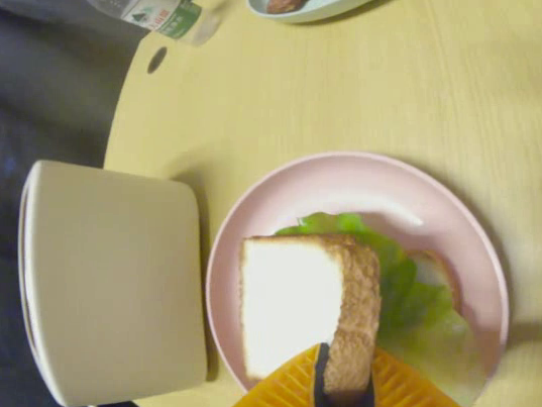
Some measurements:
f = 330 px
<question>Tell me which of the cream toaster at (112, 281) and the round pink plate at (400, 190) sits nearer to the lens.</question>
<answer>The round pink plate</answer>
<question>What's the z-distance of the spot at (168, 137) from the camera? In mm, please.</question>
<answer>416 mm</answer>
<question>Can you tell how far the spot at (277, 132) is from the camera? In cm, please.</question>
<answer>28.3 cm</answer>
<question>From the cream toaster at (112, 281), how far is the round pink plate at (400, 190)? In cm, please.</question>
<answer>22.4 cm</answer>
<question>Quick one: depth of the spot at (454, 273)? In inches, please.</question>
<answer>6.2 in</answer>
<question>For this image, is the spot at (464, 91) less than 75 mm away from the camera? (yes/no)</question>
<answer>No</answer>
